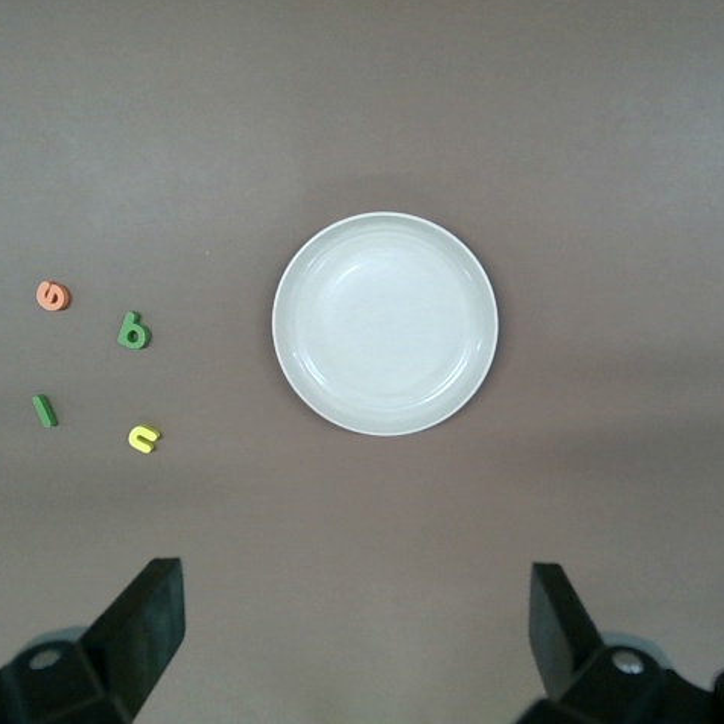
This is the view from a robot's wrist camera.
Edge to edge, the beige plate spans 200 mm.
